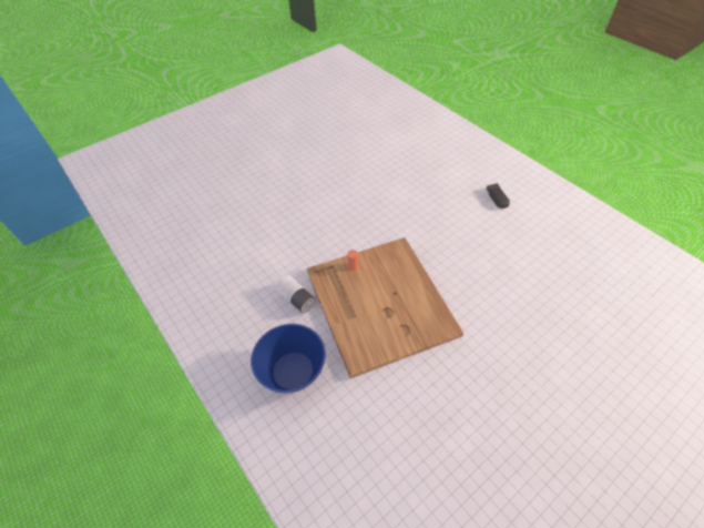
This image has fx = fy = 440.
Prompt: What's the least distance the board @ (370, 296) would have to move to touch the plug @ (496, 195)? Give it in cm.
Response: 15.9 cm

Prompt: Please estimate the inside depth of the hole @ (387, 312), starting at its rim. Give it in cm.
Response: 0.5 cm

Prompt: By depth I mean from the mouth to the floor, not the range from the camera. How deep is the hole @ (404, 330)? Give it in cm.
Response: 0.3 cm

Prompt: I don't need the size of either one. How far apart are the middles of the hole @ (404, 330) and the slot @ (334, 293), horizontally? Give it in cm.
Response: 10.5 cm

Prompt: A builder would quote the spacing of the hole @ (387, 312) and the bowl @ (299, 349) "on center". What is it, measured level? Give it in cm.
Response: 13.8 cm

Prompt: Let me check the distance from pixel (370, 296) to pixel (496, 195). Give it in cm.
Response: 26.7 cm

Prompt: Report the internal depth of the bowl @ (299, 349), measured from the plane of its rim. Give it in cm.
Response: 3.9 cm

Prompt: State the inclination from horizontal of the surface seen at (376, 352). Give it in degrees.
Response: 0°

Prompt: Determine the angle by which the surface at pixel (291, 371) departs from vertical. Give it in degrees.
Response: 90°

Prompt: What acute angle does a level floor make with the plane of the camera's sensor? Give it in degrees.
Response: 38°

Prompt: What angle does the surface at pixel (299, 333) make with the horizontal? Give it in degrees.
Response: 69°

